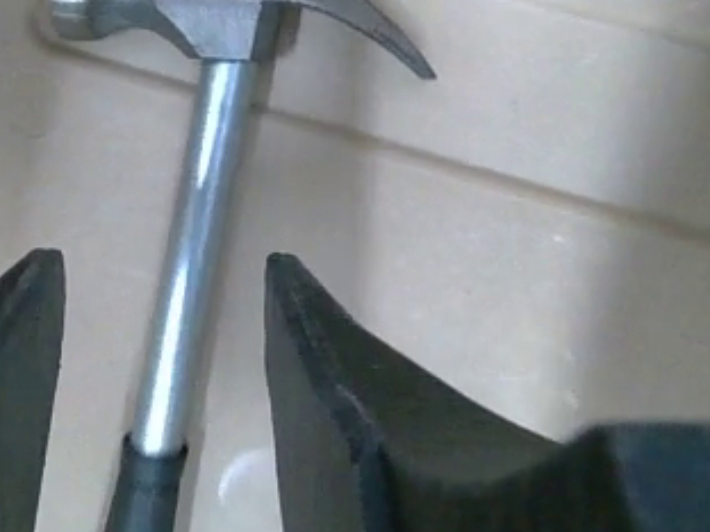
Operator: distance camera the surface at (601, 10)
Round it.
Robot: 7 in.
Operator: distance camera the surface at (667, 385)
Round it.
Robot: 8 in.
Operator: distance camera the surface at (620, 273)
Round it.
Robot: 8 in.
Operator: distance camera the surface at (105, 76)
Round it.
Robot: 7 in.
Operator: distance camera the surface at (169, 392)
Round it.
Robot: 8 in.
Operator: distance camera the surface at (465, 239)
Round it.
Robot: 8 in.
